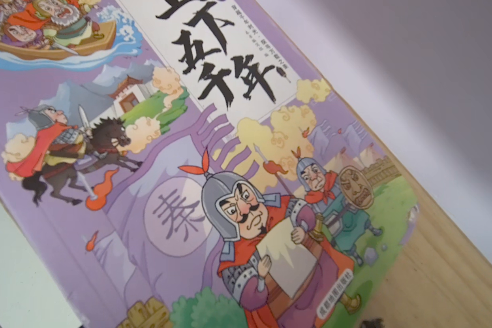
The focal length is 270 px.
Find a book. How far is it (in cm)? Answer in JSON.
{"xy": [156, 130], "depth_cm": 12.3}
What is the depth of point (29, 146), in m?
0.103
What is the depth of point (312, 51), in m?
0.354
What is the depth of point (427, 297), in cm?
15.3
